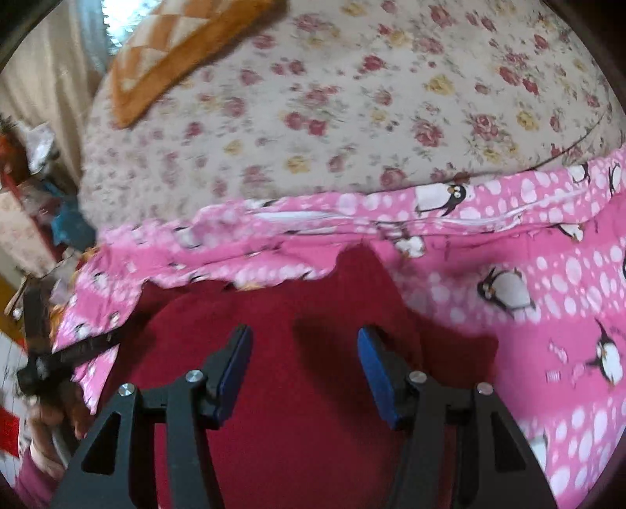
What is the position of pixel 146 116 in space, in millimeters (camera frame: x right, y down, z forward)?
(-282, -273, 300)

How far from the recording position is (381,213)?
0.680 ft

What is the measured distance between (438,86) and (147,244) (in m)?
0.508

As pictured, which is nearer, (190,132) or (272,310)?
(272,310)

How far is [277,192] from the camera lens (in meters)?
0.254

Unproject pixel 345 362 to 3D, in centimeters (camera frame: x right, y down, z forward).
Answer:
(2.7, 6.0, 14.3)

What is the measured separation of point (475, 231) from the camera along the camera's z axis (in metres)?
0.173

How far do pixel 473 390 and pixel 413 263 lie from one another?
5.90 inches

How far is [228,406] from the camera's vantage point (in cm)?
7.6

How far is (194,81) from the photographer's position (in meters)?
0.245

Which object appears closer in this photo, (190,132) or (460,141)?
(460,141)

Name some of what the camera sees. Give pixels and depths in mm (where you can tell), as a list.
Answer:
- pink penguin-print sheet [548, 274]
- dark red garment [273, 392]
- floral bedspread [352, 98]: 202 mm
- orange patterned cushion [175, 51]

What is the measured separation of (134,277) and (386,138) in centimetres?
55.1

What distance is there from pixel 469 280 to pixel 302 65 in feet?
0.959

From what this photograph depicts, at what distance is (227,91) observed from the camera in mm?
250

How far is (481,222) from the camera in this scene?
0.164m

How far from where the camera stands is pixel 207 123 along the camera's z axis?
0.278m

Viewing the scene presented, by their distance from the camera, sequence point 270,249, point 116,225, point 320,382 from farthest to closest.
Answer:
point 116,225
point 270,249
point 320,382
